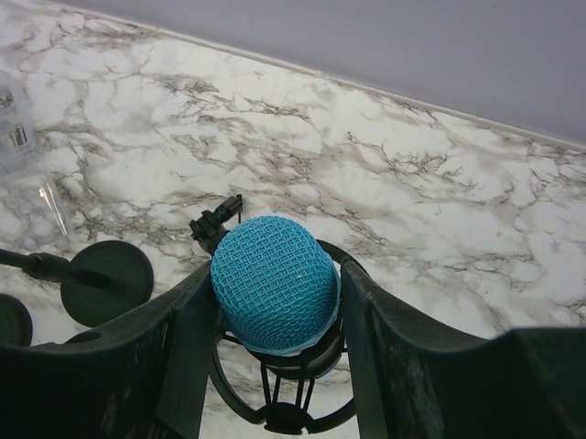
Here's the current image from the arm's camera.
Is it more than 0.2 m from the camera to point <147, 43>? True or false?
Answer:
True.
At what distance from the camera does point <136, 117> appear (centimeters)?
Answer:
Roughly 52.4 cm.
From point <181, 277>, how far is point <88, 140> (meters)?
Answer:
Roughly 0.247 m.
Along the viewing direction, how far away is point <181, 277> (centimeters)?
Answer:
Roughly 45.9 cm.
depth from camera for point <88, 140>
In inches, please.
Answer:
Roughly 20.1 in.
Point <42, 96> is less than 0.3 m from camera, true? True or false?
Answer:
False.
